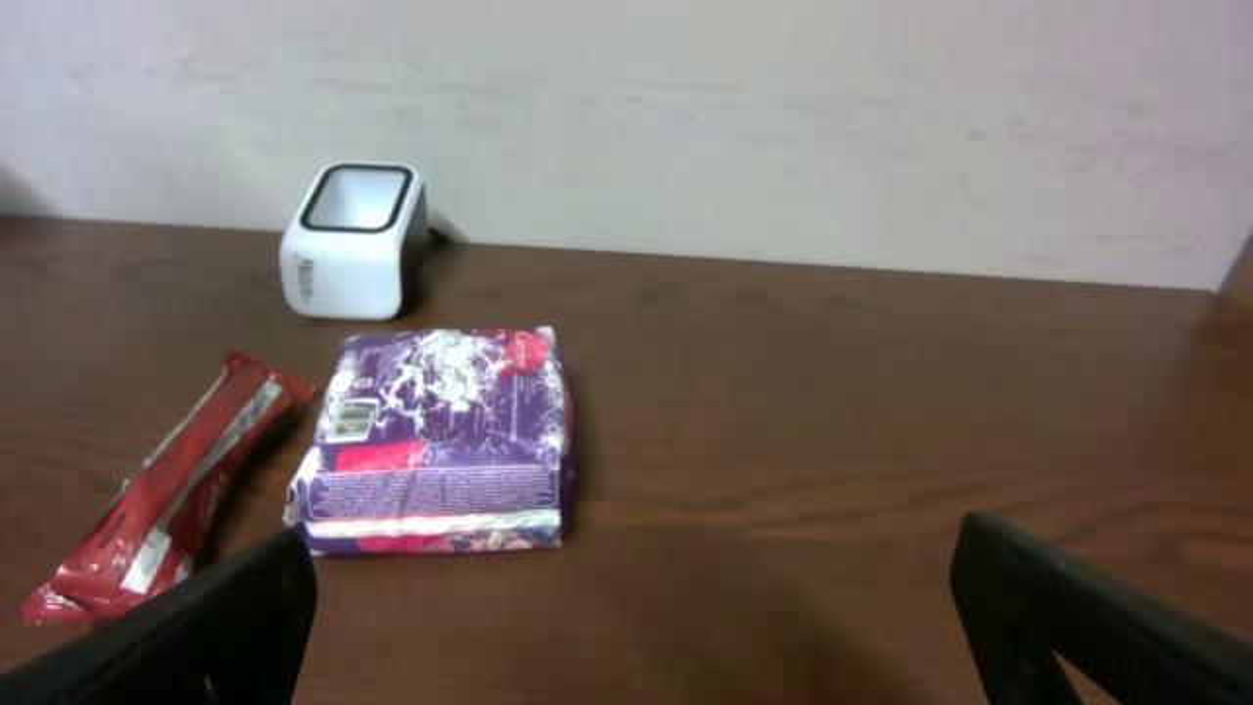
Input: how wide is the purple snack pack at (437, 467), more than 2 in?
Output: yes
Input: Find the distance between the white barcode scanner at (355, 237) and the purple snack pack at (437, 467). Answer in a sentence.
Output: A string stretched from the white barcode scanner at (355, 237) to the purple snack pack at (437, 467) would measure 25.2 cm.
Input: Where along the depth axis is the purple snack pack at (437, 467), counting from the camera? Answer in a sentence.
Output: The purple snack pack at (437, 467) has a depth from the camera of 27.0 cm.
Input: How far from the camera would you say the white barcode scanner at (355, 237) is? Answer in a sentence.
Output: The camera is separated from the white barcode scanner at (355, 237) by 45.4 cm.
